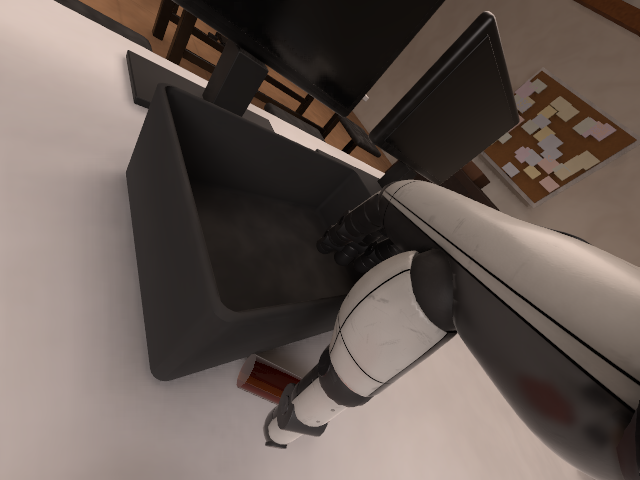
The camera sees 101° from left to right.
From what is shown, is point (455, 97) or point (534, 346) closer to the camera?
point (534, 346)

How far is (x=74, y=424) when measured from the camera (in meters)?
0.154

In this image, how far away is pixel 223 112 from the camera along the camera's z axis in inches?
10.43

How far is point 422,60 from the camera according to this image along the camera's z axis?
516.0 centimetres

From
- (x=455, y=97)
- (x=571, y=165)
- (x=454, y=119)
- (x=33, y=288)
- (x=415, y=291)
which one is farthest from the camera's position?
(x=571, y=165)

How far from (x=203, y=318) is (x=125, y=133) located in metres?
0.290

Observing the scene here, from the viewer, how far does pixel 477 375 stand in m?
0.540

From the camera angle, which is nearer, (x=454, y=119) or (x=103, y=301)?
(x=103, y=301)

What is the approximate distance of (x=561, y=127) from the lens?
140.21 inches

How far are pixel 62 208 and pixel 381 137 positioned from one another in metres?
0.571

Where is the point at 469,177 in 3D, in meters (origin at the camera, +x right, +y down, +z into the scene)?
(2.122, -0.887, 3.742)

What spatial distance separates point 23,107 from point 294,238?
0.306 metres

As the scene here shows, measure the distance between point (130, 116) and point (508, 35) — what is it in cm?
597.6

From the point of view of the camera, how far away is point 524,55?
13.384 ft

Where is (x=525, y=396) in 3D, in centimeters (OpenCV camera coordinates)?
(5.3, 4.0, 6.8)

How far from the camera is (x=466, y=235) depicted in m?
0.093

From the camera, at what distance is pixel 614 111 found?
11.188 feet

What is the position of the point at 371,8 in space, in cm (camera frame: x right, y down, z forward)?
(7.9, -35.7, 40.6)

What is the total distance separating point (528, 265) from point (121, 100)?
449 mm

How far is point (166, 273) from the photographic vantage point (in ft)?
0.585

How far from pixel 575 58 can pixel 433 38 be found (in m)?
2.351

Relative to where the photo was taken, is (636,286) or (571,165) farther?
(571,165)

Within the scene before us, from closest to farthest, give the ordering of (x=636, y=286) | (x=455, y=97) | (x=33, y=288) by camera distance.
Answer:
(x=636, y=286) < (x=33, y=288) < (x=455, y=97)
